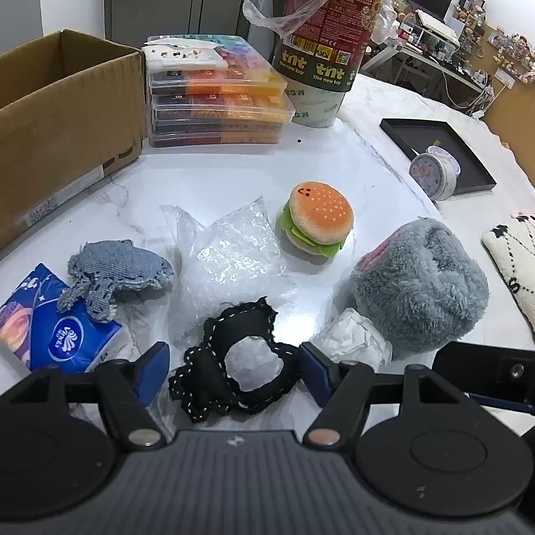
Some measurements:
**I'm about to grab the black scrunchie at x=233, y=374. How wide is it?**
The physical width of the black scrunchie at x=233, y=374 comes out to 0.06 m.

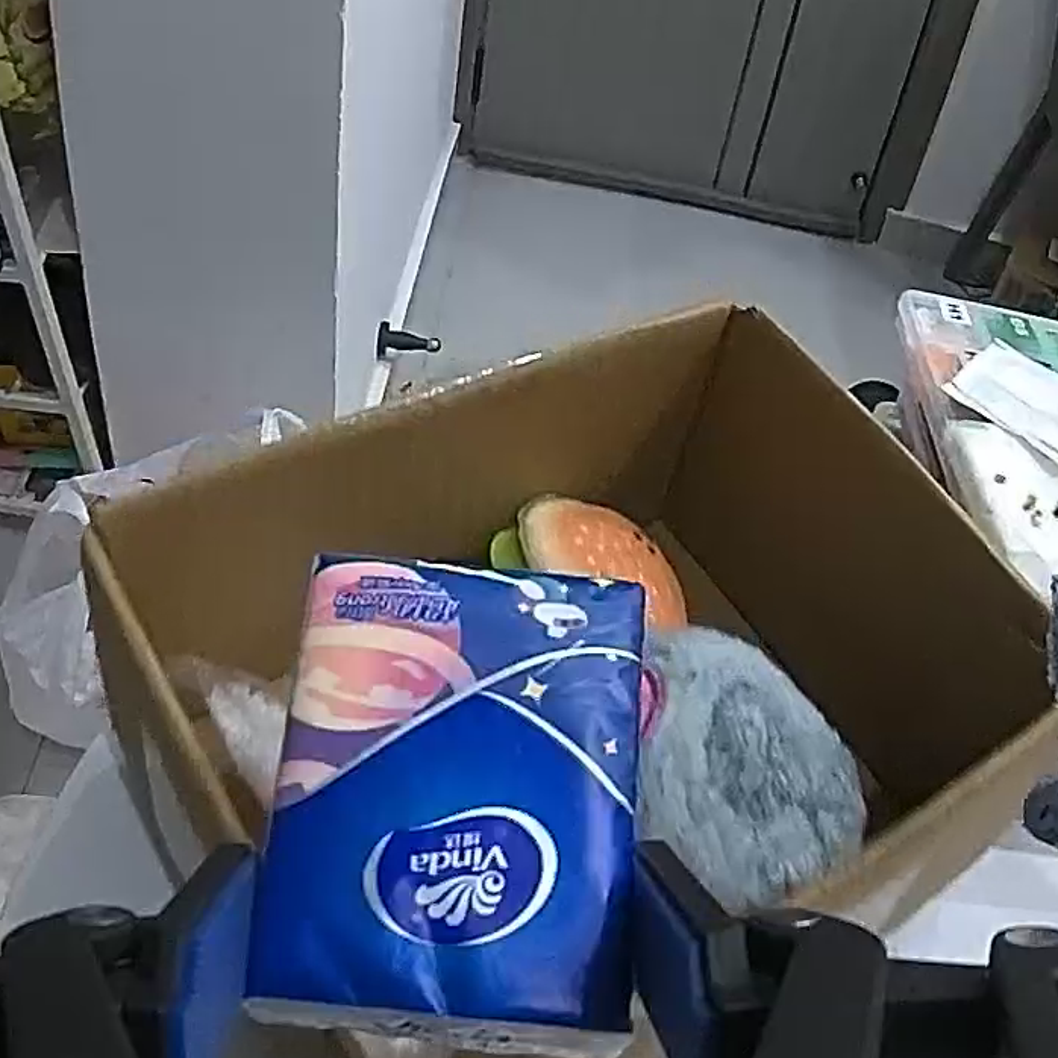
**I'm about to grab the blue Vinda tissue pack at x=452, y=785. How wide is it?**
The physical width of the blue Vinda tissue pack at x=452, y=785 comes out to 0.05 m.

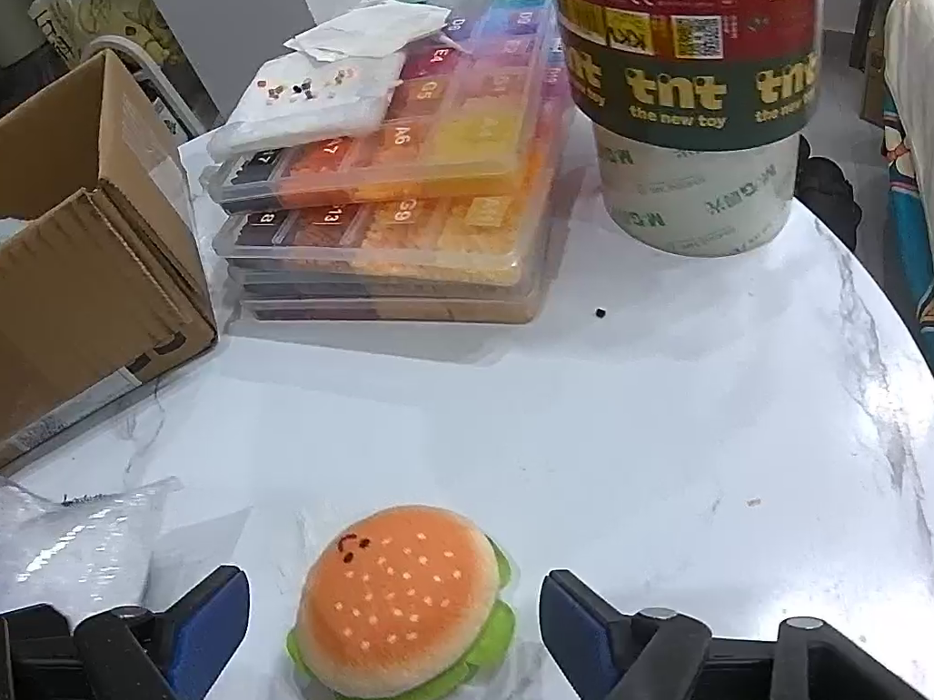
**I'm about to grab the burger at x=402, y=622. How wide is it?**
The physical width of the burger at x=402, y=622 comes out to 0.06 m.

